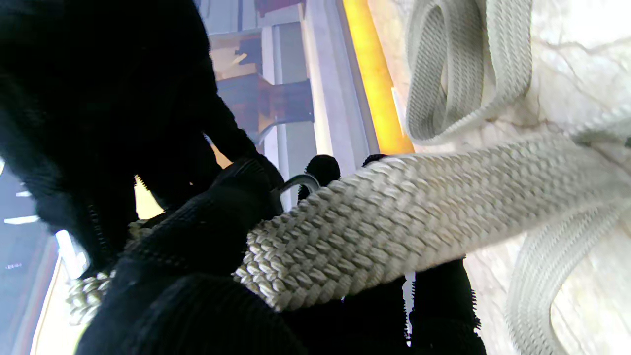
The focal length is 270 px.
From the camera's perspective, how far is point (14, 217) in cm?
49.1

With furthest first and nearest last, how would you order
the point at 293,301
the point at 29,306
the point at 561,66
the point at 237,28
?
1. the point at 237,28
2. the point at 29,306
3. the point at 561,66
4. the point at 293,301

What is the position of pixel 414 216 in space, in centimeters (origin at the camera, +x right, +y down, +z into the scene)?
(3.5, 1.0, 9.0)

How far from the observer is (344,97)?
1.858 feet

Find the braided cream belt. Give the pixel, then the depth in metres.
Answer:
[395,212], 0.090 metres

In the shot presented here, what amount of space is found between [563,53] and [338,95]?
0.430 m

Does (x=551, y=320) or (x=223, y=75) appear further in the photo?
(x=223, y=75)

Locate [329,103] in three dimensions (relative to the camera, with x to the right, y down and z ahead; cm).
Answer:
(4.3, -17.3, 56.2)

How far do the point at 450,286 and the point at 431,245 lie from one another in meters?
0.022

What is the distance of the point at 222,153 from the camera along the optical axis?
182 mm

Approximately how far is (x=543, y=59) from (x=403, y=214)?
0.601ft

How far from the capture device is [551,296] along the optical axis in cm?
20.2

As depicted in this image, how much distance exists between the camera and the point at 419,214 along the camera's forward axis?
91 millimetres

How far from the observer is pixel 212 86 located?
16.0 cm

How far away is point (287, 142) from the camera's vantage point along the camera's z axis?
1.734ft

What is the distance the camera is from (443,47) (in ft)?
0.913

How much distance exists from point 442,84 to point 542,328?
242 mm
